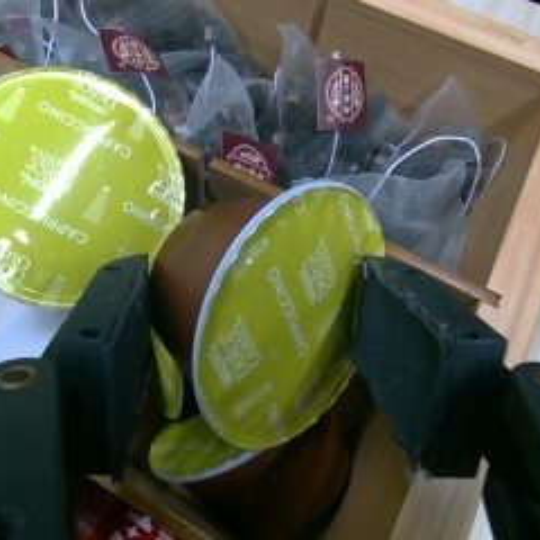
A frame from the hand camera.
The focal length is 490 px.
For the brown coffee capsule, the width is 3.7 cm.
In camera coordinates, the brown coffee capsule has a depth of 8.5 cm.
